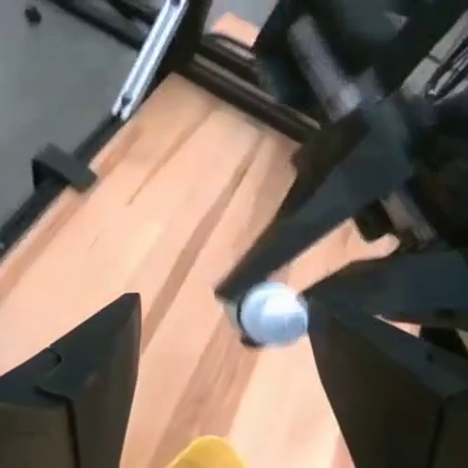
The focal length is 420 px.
How far is the yellow tray @ x=207, y=447 from the end of the gripper fingers, in cm? Leave out the unit.

21.0

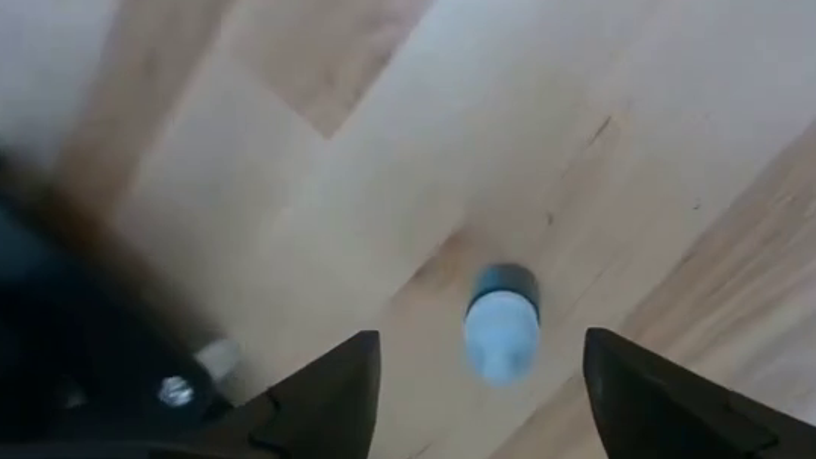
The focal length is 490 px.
How far is the small bottle @ x=501, y=324 from the end of the gripper fingers, in cm? Leave out the unit.

1.8

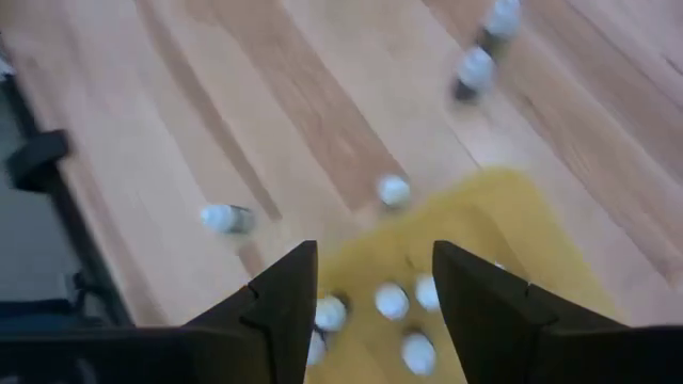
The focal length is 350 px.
How far is the bottle @ x=228, y=219 from the end of the gripper fingers, in cm? Leave out the unit.

14.4

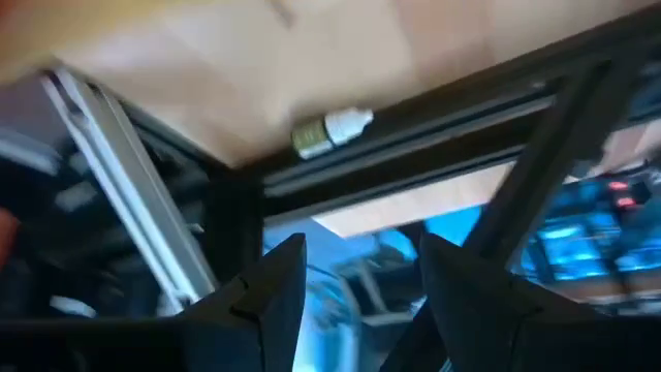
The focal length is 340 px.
How far is the white cap @ x=347, y=122 from the end of the gripper fingers, in cm? Leave out the unit.

9.9

